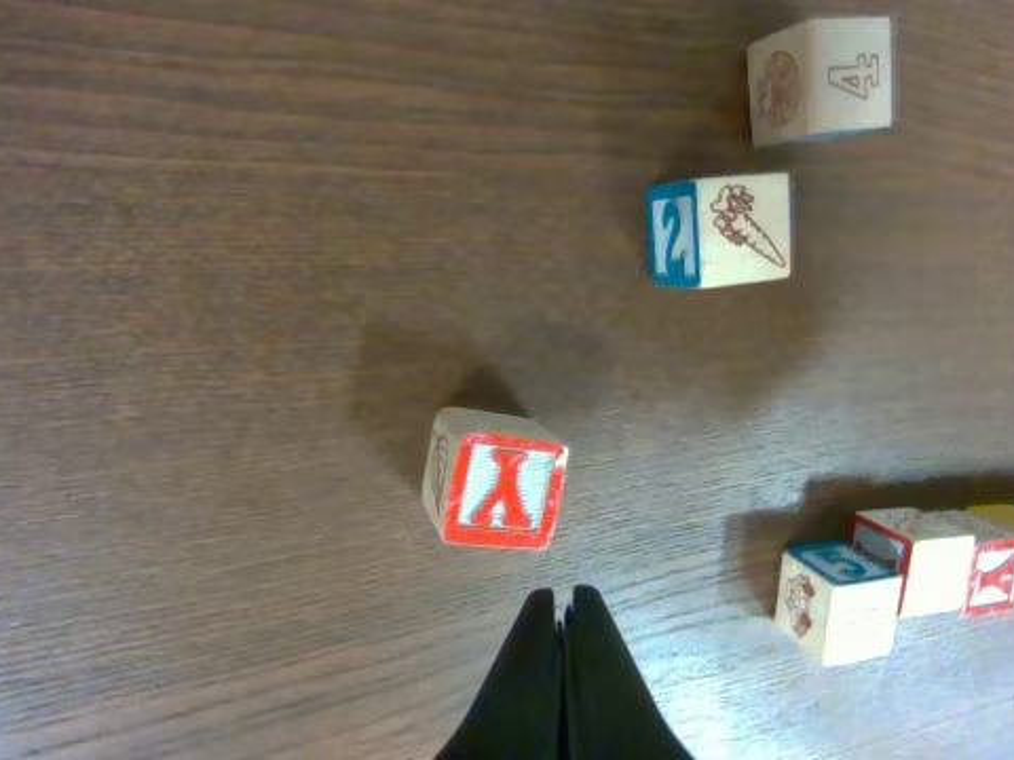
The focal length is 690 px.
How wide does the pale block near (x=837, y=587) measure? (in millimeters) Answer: 39 mm
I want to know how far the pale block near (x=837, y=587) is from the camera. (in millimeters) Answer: 232 mm
